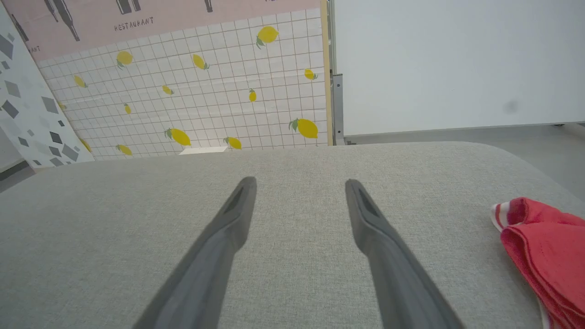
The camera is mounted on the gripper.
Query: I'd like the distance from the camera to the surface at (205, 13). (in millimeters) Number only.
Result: 769
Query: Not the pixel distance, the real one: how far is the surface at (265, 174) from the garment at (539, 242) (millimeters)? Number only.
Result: 315
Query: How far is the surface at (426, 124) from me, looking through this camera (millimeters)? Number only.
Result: 1049
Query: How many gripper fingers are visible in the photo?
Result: Two gripper fingers are visible.
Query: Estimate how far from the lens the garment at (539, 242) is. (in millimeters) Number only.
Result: 176
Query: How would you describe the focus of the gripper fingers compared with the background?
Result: The fingers are blurrier than the background.
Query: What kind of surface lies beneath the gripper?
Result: A plain grey, fabric-like surface.
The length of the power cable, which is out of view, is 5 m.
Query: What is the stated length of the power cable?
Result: The stated length of the power cable is 5 m.
